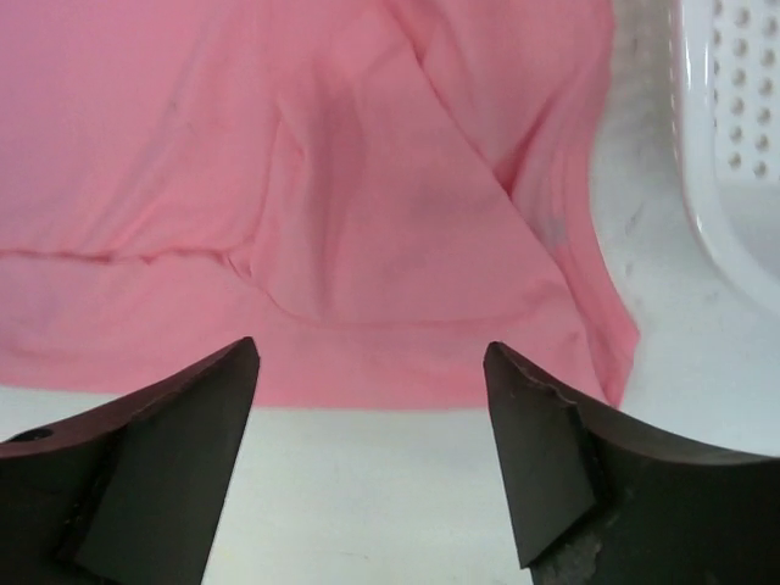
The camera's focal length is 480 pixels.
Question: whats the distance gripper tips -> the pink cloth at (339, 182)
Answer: Looks like 14.2 cm.

